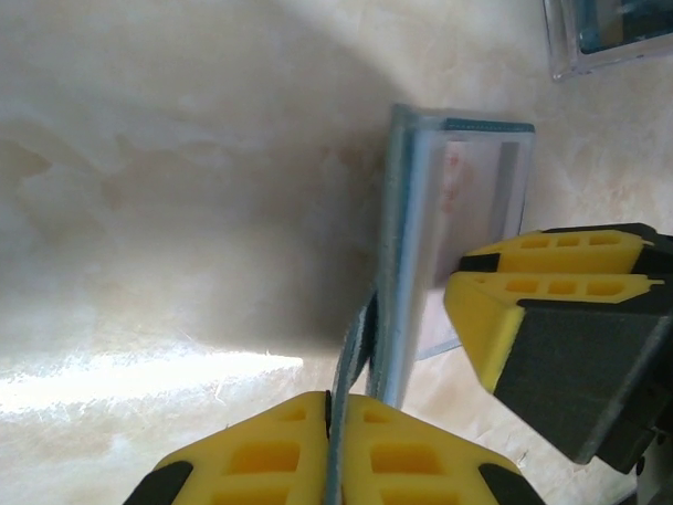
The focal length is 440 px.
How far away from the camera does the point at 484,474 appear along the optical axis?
59mm

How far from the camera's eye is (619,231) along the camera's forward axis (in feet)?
0.533

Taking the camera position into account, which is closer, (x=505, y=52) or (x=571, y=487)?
(x=505, y=52)

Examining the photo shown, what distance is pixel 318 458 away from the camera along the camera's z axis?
0.209 ft

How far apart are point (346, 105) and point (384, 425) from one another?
108mm

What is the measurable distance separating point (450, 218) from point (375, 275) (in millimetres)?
39

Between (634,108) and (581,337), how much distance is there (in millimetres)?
209

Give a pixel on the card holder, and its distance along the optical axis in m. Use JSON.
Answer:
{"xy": [472, 188], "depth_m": 0.180}

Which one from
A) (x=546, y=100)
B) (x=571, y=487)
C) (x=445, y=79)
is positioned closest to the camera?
(x=445, y=79)

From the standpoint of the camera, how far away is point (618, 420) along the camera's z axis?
0.129 metres

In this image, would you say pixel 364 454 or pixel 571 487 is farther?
pixel 571 487

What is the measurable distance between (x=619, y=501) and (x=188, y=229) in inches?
20.41

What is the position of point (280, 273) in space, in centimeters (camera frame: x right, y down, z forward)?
(-1.9, 0.7, 14.7)

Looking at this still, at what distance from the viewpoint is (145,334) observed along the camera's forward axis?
12.6 cm

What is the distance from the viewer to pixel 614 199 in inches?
10.76

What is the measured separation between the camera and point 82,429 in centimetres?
12.2

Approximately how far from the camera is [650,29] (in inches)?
7.15

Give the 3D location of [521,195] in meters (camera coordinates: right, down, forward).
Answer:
(0.088, -0.027, 0.207)
